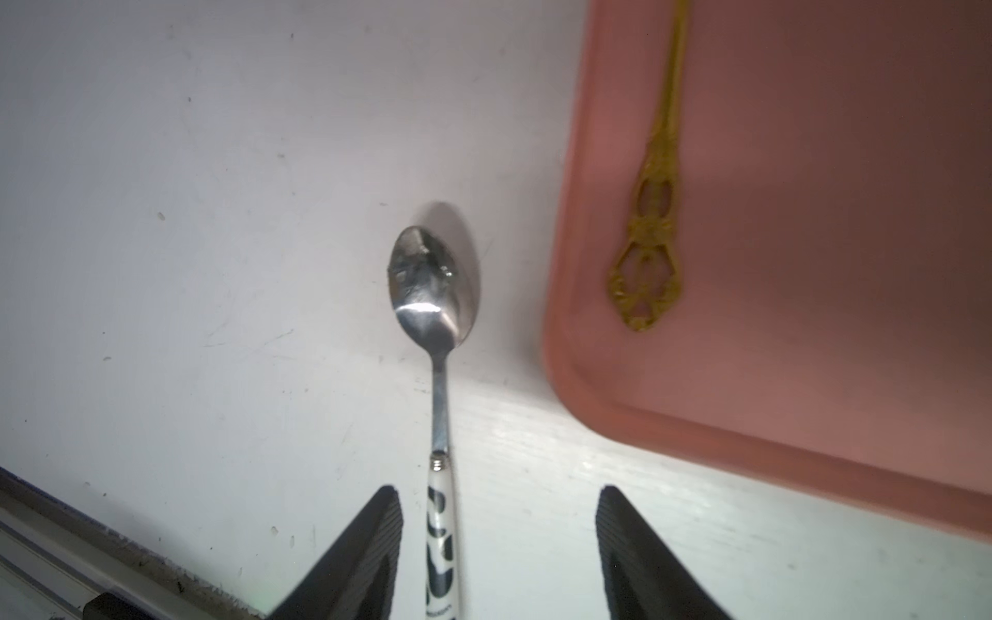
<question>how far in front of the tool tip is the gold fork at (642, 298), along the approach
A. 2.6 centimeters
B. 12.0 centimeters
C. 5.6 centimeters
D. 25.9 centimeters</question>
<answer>C. 5.6 centimeters</answer>
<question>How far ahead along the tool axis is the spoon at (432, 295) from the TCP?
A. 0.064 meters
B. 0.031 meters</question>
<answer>A. 0.064 meters</answer>
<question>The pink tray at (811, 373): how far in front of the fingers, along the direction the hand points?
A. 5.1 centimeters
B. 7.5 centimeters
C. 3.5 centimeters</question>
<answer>C. 3.5 centimeters</answer>
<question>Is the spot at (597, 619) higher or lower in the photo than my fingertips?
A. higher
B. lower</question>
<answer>B. lower</answer>
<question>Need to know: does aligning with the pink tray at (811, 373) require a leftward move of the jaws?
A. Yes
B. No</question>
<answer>B. No</answer>
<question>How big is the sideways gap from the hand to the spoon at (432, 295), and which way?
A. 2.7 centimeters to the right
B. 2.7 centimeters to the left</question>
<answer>B. 2.7 centimeters to the left</answer>
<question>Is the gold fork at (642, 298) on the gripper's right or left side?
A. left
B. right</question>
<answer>B. right</answer>
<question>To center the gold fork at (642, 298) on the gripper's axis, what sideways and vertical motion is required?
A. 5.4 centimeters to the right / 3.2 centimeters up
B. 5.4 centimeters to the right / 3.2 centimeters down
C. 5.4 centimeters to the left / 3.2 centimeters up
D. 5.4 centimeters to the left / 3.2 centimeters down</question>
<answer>A. 5.4 centimeters to the right / 3.2 centimeters up</answer>
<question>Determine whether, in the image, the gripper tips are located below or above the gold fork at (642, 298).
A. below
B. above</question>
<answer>A. below</answer>
